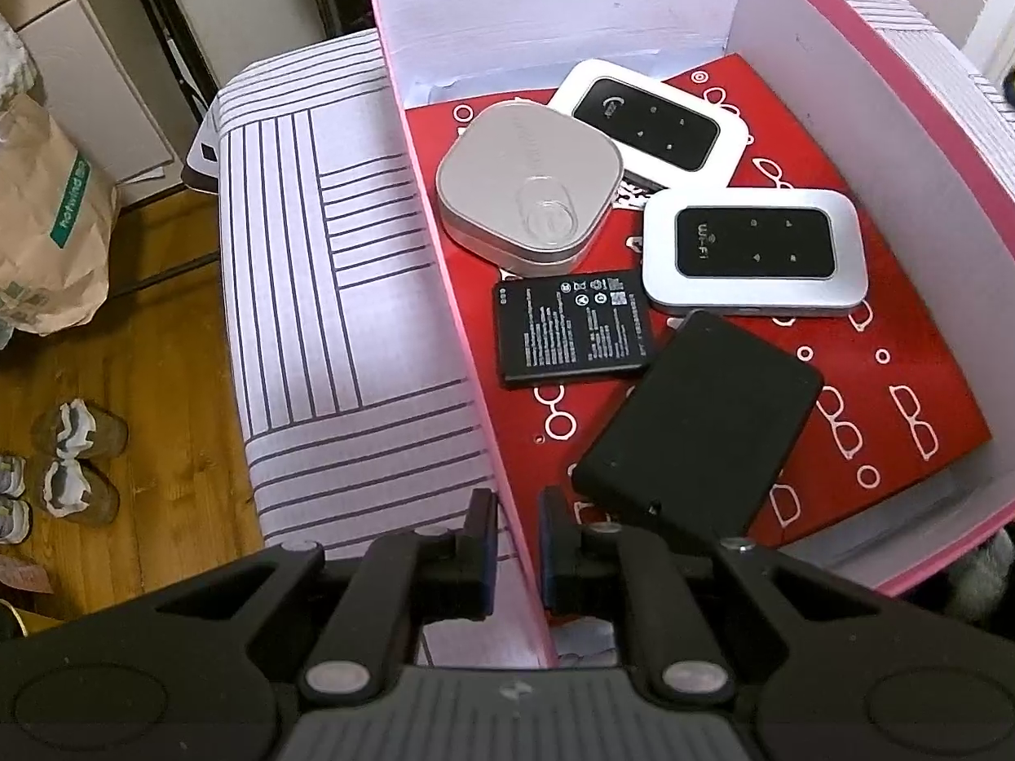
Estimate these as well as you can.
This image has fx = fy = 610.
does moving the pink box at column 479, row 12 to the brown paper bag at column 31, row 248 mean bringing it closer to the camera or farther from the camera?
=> farther
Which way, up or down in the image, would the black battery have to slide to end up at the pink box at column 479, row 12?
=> up
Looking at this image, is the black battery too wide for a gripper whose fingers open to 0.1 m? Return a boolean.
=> false
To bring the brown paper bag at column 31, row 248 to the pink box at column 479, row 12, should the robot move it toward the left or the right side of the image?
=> right
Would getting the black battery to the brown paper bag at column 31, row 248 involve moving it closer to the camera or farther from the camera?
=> farther
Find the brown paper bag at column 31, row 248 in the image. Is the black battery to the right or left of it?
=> right
